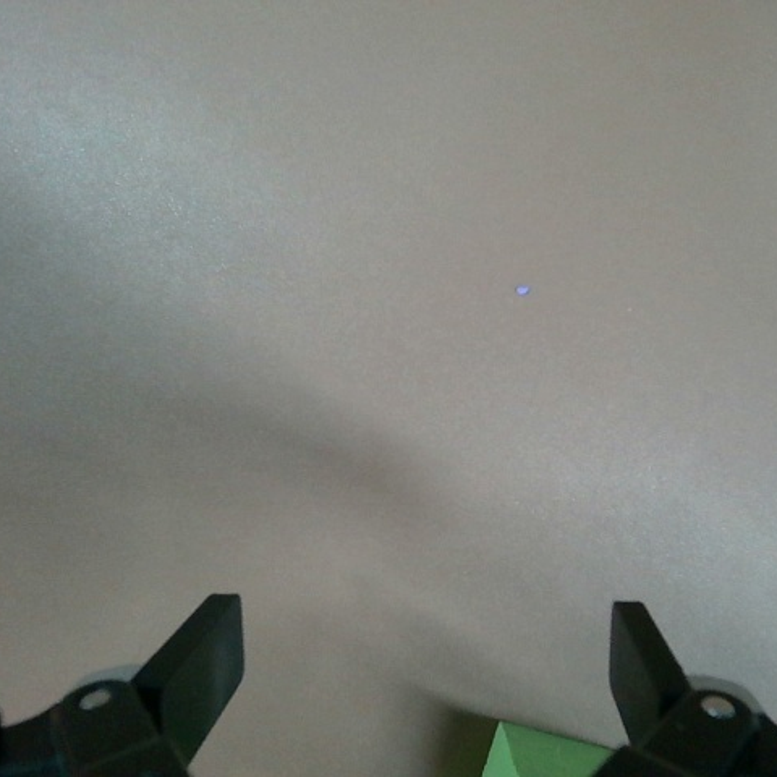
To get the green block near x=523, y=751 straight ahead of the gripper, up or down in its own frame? down
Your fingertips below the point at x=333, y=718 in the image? no
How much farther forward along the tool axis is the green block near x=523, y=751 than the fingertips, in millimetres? approx. 68 mm
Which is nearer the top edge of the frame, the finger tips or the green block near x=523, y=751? the finger tips
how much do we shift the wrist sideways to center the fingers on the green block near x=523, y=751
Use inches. right 1.3 in
